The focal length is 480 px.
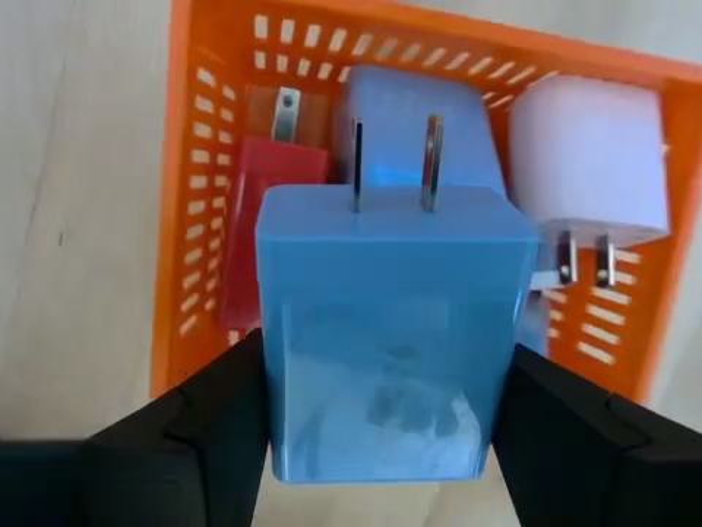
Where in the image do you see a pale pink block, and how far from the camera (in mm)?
(591, 152), 131 mm

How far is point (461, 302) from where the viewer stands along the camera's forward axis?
3.02 inches

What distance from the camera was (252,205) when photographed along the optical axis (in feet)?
0.42

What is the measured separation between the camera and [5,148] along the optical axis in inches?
6.07

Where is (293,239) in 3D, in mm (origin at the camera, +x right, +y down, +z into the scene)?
(-9, -4, 71)

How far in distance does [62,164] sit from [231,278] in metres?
0.08

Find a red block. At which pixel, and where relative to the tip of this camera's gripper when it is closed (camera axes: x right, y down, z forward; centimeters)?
(243,264), offset (-3.6, -2.0, 2.1)

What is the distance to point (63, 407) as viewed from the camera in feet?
0.57

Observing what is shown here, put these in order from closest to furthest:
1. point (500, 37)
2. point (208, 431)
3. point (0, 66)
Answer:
1. point (208, 431)
2. point (500, 37)
3. point (0, 66)

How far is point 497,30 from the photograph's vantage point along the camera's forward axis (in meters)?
0.12

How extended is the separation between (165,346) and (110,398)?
80mm

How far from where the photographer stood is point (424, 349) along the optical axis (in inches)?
3.16

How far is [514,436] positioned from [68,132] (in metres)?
0.16

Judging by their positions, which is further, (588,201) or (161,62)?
(161,62)

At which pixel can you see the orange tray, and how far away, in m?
(199, 220), 0.128 m

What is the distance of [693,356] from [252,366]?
23.4 centimetres

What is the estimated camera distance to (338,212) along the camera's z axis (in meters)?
0.08

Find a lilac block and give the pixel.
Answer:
(445, 109)

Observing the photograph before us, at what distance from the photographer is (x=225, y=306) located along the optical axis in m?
0.13

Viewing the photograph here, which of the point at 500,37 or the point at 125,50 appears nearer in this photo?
the point at 500,37

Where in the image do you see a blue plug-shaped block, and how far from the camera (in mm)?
[386,278], 74 mm

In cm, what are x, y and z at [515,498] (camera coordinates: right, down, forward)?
(3.0, 4.3, 8.7)
